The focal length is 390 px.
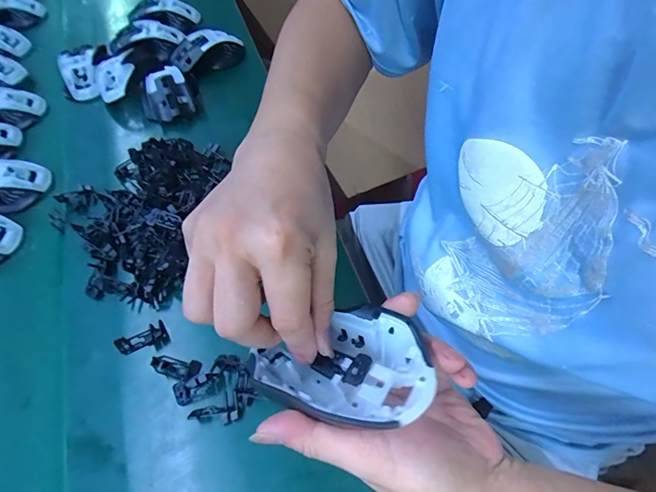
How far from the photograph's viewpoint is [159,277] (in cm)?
39.7

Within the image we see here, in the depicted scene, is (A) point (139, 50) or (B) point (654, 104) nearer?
(B) point (654, 104)

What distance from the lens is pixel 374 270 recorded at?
0.51 metres

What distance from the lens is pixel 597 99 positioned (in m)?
0.20

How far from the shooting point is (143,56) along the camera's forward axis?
0.60 m

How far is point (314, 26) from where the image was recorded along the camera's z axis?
33.2 centimetres

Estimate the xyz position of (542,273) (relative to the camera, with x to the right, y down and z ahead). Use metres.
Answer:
(0.145, 0.019, 0.261)

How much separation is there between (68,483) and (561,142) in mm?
454

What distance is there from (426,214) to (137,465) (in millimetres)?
342

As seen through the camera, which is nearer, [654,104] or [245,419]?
[654,104]

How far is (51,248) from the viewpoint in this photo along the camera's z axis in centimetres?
46.4

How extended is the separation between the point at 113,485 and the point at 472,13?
44.9 cm

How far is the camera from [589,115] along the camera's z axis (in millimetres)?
208

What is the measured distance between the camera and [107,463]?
0.33m

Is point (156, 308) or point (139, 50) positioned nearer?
point (156, 308)

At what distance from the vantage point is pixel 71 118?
0.59 meters

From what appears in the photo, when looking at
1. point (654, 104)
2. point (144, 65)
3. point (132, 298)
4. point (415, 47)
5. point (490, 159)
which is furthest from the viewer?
point (144, 65)

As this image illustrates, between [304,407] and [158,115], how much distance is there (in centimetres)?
47.7

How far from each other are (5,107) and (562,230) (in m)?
0.77

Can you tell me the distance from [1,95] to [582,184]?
0.79 meters

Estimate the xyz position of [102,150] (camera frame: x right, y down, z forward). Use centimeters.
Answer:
(-33.4, -14.2, 57.3)

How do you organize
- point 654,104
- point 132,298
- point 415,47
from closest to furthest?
point 654,104 < point 415,47 < point 132,298

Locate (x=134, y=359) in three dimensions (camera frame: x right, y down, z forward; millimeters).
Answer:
(-189, 111, 377)
